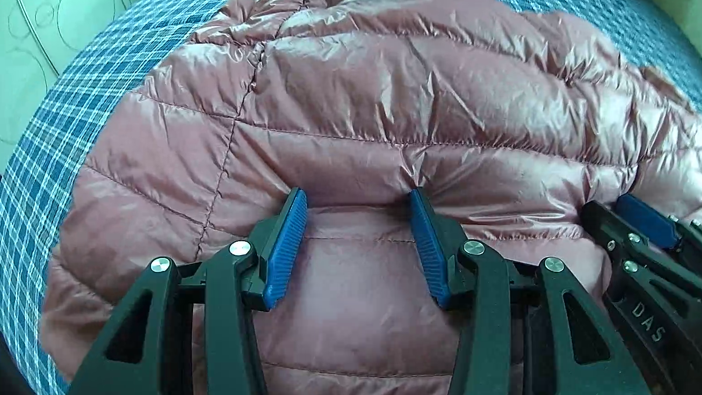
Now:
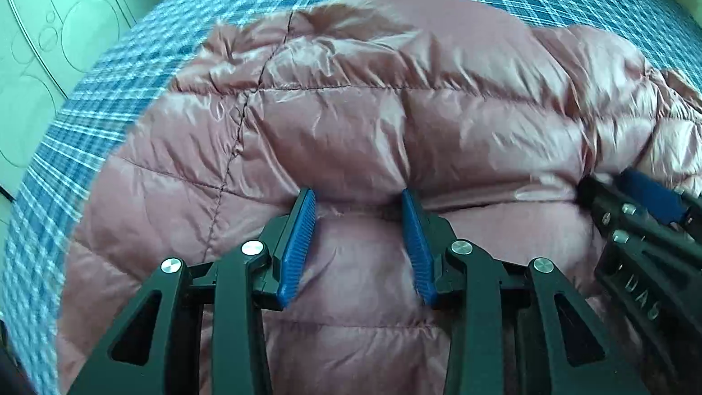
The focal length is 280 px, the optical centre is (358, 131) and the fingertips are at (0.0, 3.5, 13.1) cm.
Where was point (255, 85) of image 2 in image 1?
[272, 37]
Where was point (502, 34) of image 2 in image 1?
[489, 8]
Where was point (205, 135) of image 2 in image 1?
[225, 74]
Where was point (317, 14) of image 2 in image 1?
out of view
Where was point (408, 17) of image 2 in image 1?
out of view
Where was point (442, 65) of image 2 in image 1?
[440, 19]
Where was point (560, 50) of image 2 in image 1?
[540, 25]
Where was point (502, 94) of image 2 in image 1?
[490, 46]
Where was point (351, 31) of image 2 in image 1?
[361, 2]
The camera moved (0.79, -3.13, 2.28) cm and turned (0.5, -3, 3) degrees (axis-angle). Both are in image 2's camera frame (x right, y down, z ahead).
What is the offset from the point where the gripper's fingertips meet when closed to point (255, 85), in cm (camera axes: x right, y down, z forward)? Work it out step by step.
Same point in image 1: (272, 37)
Lens distortion: too large to triangulate
Estimated depth: about 14.1 cm
Right of the camera: about -5.5 cm
Down from the camera: about -2.5 cm
From the fingertips = (right, down, depth) - fingertips = (-5.5, -2.5, 14.1) - (0.0, 3.5, 13.1) = (-5.5, -6.0, 1.0) cm
Would the fingertips close on that exact spot? no
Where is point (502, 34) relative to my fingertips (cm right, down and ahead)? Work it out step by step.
Same point in image 1: (489, 8)
Lens distortion: too large to triangulate
Estimated depth: about 13.3 cm
Right of the camera: about 8.0 cm
Down from the camera: about -5.4 cm
From the fingertips = (right, down, depth) - fingertips = (8.0, -5.4, 13.3) - (0.0, 3.5, 13.1) = (8.0, -8.9, 0.2) cm
Would the fingertips close on that exact spot? no
